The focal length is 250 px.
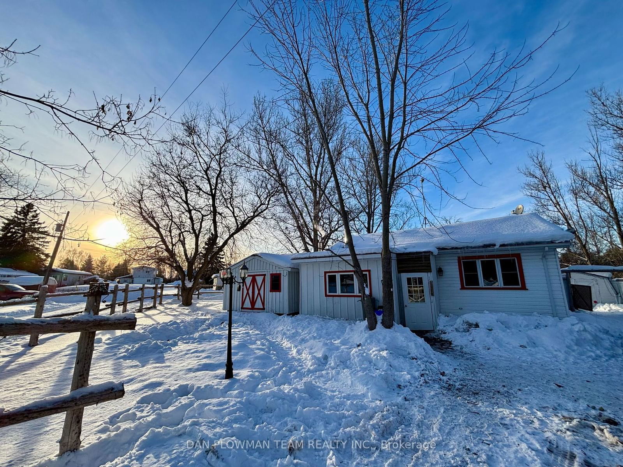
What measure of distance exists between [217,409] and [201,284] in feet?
71.1

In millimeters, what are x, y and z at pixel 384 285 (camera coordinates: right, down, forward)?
(2256, 1609, 7578)

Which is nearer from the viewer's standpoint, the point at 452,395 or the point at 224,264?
the point at 452,395

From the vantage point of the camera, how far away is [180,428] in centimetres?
286

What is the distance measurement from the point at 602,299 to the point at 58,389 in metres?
23.1

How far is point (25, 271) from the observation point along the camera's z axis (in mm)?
32875

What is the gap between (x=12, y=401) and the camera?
3592 millimetres

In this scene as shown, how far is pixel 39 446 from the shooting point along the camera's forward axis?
262 cm

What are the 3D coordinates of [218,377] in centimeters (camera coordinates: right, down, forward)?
(-169, 261, 448)

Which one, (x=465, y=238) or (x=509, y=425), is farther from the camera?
(x=465, y=238)

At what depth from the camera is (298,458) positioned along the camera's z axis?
2.74 m

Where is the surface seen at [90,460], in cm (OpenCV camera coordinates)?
(-214, 220, 238)

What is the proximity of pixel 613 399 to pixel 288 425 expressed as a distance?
5231 mm

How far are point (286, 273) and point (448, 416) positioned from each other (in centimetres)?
957

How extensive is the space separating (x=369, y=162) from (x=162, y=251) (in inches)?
600

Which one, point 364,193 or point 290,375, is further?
point 364,193

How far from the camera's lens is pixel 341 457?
2812mm

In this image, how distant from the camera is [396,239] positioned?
13094 mm

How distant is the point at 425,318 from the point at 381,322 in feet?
8.59

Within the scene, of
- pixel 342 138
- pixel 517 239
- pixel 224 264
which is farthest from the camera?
pixel 224 264

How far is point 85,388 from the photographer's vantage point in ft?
7.79

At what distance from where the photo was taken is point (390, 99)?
8.04 metres

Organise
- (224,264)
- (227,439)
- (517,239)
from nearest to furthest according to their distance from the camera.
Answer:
(227,439), (517,239), (224,264)
